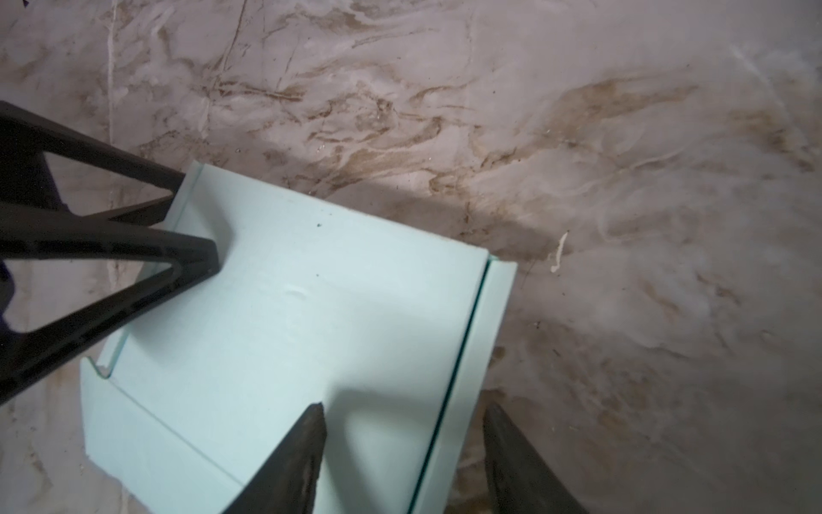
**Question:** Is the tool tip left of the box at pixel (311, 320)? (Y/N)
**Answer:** N.

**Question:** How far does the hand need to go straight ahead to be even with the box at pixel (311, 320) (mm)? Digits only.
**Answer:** 23

